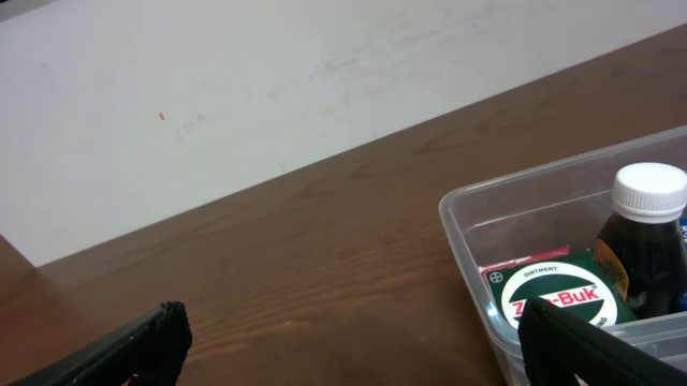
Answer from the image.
### gripper pushed 6 inches where it points... still short of the bottle at (640,253)? Return a boolean.
False

### Q: lateral offset of the bottle at (640,253) from the end effector's fingertips.
Right 6.3 inches

